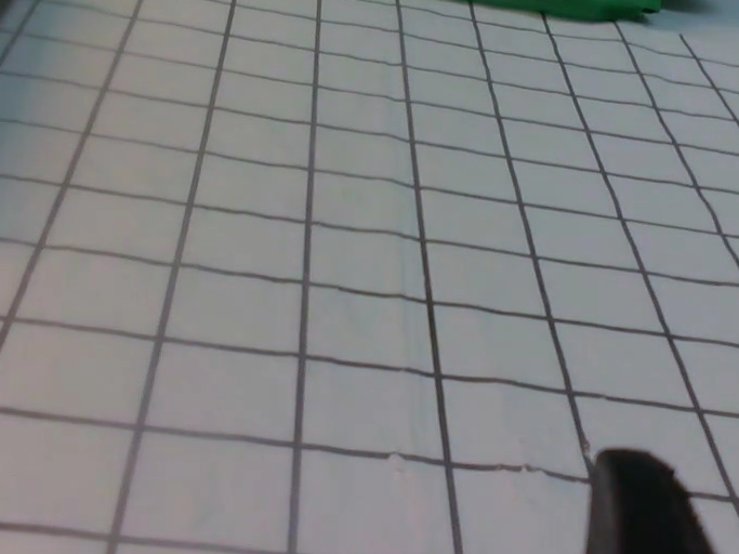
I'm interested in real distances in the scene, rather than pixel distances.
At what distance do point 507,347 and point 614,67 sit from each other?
0.27 metres

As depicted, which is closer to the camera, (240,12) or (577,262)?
(577,262)

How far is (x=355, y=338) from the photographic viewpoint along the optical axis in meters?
0.34

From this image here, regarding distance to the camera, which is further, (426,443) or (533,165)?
(533,165)

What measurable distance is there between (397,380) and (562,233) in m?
0.12

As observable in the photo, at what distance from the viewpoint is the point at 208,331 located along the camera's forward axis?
334mm

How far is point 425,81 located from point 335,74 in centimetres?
4.7

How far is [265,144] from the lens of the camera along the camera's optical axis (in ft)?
1.42

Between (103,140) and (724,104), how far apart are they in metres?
0.34

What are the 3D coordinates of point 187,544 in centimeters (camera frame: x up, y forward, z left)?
(-7.2, 26.7, 4.9)

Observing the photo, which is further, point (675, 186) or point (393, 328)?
point (675, 186)

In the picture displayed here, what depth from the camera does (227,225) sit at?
38.2 cm

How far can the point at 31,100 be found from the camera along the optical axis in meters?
0.43

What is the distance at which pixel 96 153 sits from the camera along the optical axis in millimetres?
407

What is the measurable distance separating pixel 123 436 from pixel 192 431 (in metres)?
0.02

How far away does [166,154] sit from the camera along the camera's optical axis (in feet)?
1.36

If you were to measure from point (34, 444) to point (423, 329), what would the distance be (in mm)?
136

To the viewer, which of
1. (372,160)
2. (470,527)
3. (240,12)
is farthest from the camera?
(240,12)

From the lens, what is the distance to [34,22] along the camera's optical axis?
1.594 ft

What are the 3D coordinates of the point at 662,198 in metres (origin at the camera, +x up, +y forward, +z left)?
(0.037, 0.454, -0.136)

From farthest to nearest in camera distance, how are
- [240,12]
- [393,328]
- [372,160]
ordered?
[240,12] > [372,160] > [393,328]

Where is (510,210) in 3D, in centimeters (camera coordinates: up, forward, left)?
(2.9, 42.3, -6.1)

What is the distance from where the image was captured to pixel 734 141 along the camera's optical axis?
1.686ft
